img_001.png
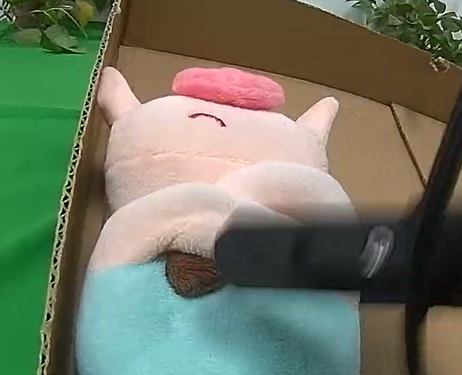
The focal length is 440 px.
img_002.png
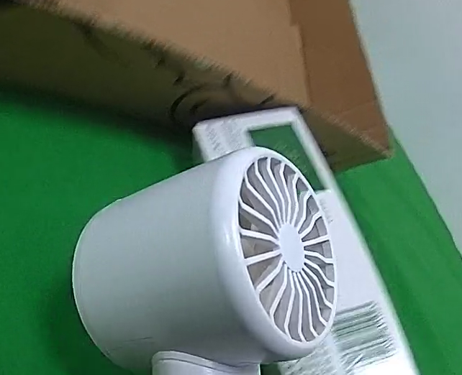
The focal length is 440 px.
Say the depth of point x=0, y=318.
Estimated at 13.1 centimeters.

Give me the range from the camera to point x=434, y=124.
About 75.7 centimeters.

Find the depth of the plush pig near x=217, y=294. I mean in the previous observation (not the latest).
It's 10.5 centimeters away.

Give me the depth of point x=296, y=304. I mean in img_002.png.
The depth is 10.5 centimeters.

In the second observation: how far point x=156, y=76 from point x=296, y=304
~15.3 centimeters

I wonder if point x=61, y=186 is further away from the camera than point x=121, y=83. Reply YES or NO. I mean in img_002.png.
NO

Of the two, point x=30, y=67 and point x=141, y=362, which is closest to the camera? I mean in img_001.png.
point x=141, y=362

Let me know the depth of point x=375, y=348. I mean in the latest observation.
Around 18.8 centimeters.

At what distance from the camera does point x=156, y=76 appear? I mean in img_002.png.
Roughly 21.9 centimeters from the viewpoint.

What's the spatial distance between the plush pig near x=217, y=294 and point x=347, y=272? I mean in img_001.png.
Close to 3.8 centimeters.

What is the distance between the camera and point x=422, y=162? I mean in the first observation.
About 28.0 centimeters from the camera.

